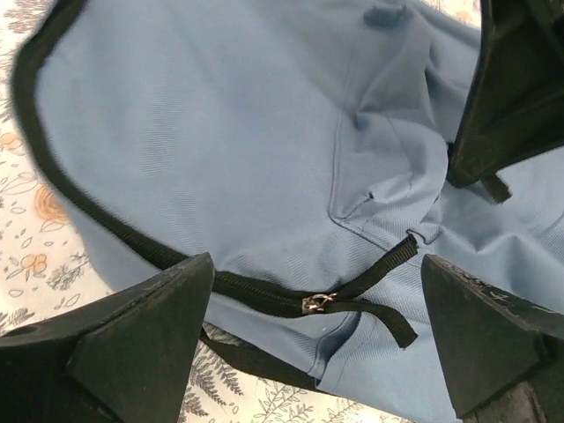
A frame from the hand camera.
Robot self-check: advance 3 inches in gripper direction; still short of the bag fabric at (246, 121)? yes
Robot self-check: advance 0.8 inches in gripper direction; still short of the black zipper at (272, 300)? no
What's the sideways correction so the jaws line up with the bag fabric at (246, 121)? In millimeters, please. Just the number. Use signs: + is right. -42
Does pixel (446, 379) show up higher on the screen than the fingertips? no
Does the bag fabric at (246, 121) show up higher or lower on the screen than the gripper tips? higher
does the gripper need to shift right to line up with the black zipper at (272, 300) no
